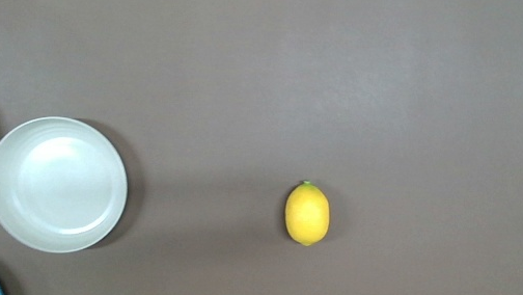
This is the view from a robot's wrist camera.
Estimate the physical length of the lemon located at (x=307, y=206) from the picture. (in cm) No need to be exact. around 9 cm
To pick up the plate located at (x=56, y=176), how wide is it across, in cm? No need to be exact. around 20 cm
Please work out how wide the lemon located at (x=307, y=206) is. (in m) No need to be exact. around 0.06 m
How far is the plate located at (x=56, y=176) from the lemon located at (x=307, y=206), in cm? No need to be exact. around 37 cm
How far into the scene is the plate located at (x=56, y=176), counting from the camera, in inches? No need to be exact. around 23 in
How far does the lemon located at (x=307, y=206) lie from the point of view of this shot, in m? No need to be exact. around 0.55 m
